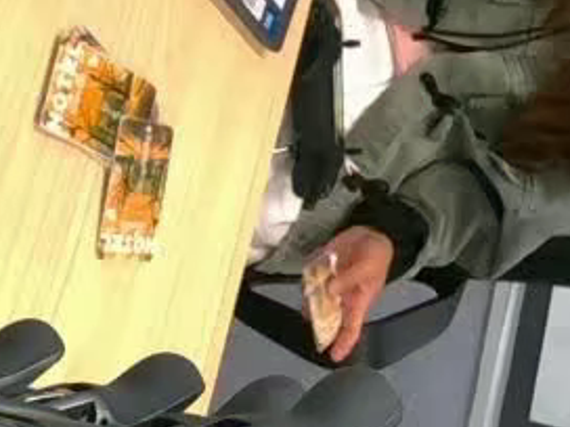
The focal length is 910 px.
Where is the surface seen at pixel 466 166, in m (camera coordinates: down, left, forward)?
(-0.049, -0.179, 0.952)

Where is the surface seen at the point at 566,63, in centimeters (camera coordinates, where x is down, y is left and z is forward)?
(-14.6, -26.7, 91.3)

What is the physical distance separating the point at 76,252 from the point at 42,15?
0.14 m

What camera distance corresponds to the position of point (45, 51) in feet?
1.55

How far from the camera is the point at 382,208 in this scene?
3.047 ft

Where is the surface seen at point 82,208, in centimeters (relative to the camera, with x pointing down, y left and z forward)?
(-0.3, 11.7, 51.0)

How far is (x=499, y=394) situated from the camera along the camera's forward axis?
343.5 cm

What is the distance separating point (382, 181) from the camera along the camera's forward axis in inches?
38.08

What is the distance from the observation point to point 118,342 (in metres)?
0.55

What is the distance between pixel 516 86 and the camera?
93.0cm

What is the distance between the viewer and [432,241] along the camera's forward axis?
0.95 meters

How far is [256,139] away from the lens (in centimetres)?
65.9

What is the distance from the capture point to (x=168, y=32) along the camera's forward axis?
0.56 meters
